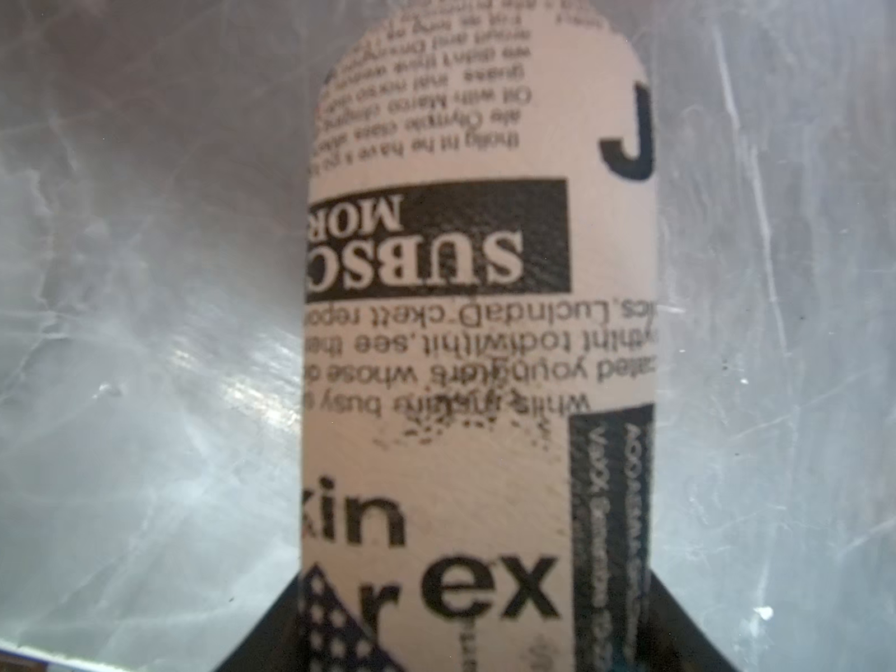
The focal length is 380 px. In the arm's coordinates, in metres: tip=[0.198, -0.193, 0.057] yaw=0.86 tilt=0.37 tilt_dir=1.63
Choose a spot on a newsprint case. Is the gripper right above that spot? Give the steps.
Newsprint case: at (474, 292)
Spot straight below the gripper: (445, 451)
Gap right in the image ≈ -0.007 m (measured in the arm's xy plane; from this camera angle, the point appears right of the landing spot)
Gap up in the image ≈ 0.064 m
Image right, in the arm's axes = (cos(yaw), sin(yaw)) = (cos(0.86), sin(0.86)) = (0.652, 0.758)
Image up, in the arm's axes = (-sin(yaw), cos(yaw)) = (-0.758, 0.652)
Move = gap right × image right + gap up × image up = -0.007 × (0.652, 0.758) + 0.064 × (-0.758, 0.652) = (-0.053, 0.036) m
Goal = tip + move = (0.198, -0.193) + (-0.053, 0.036) = (0.145, -0.157) m
Distance to move = √((-0.053)² + 0.036²) = 0.064 m
Lined up (within 0.02 m)? 0.064 ≥ 0.02, so no
